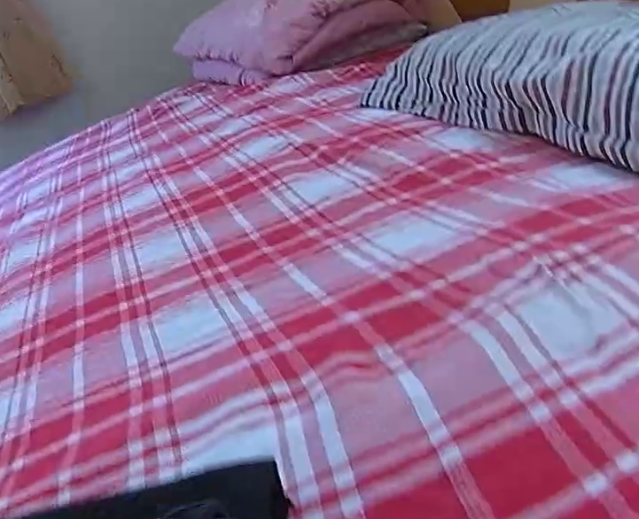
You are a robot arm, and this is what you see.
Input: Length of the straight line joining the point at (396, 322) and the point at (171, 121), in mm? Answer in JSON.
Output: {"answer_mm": 865}
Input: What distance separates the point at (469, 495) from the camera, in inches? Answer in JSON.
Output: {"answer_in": 6.3}
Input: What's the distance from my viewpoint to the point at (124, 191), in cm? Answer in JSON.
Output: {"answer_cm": 69.3}
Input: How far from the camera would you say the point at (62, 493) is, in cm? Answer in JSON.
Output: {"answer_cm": 21.7}
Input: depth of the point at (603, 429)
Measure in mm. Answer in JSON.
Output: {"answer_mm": 165}
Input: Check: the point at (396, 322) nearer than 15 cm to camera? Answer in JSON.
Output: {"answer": false}
